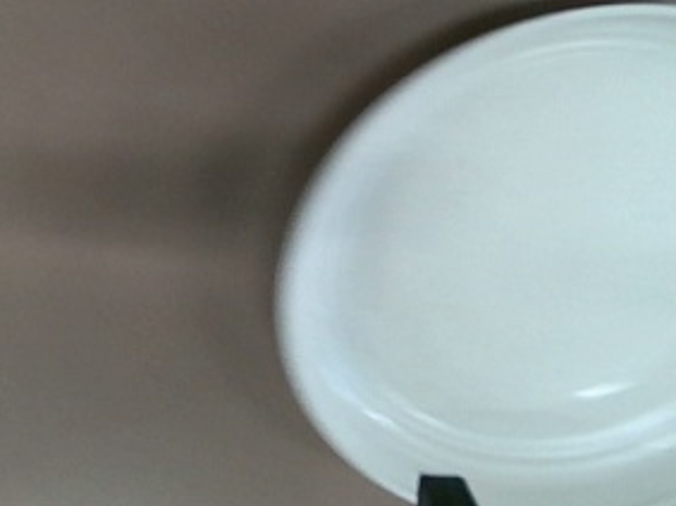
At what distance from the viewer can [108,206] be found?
1.016ft

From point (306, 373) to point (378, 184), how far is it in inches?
2.70

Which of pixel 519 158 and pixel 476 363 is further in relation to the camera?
pixel 476 363

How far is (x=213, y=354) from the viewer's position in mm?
343

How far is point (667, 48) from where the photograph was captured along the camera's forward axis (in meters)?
0.293

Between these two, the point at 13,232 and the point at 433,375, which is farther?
the point at 433,375

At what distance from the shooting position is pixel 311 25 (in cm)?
28.5

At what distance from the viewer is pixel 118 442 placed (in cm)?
36.0

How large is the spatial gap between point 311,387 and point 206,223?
0.067 metres

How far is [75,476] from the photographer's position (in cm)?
36.7

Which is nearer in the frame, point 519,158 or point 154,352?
point 519,158

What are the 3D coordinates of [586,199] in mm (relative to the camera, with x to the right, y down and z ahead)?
(81, -19, 320)

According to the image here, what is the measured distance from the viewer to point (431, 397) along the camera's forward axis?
35.1 cm

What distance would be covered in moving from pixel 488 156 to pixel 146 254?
0.120m

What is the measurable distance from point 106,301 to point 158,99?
0.264 feet

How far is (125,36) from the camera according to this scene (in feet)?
0.923

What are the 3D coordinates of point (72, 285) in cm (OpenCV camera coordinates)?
(-9.5, 1.2, 32.4)
